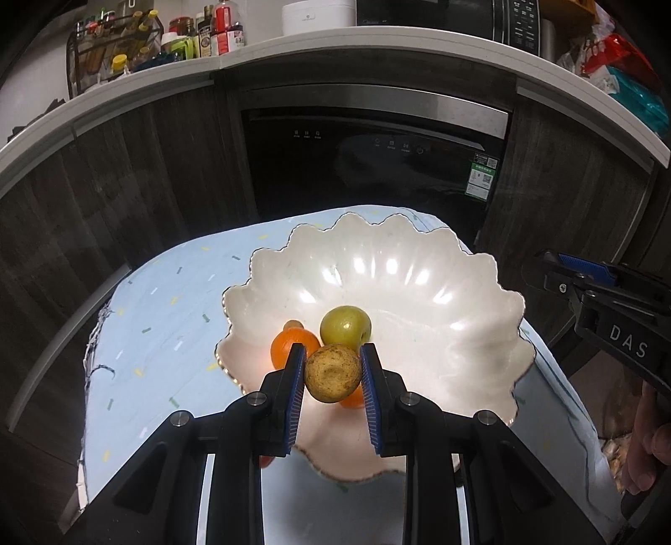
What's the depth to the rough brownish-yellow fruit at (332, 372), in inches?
3.9 in or so.
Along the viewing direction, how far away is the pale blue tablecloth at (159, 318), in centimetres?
It's 27.8 cm away.
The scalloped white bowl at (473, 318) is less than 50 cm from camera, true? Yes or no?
yes
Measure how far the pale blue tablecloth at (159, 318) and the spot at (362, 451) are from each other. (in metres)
0.286 m or so.
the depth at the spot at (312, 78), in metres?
Its depth is about 0.379 m.
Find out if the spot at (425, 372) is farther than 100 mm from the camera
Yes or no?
yes
